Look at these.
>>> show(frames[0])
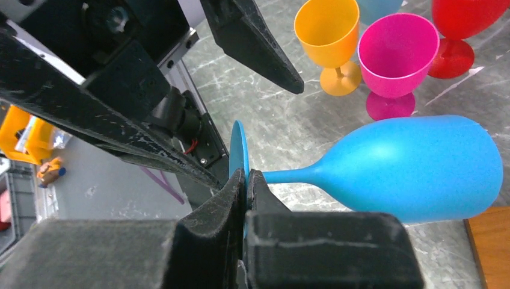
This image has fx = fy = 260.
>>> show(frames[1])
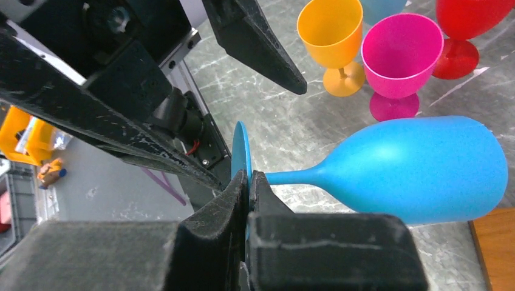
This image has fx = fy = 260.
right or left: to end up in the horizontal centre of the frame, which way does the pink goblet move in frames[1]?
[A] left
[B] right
[A]
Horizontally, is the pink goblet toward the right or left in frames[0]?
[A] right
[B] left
[A]
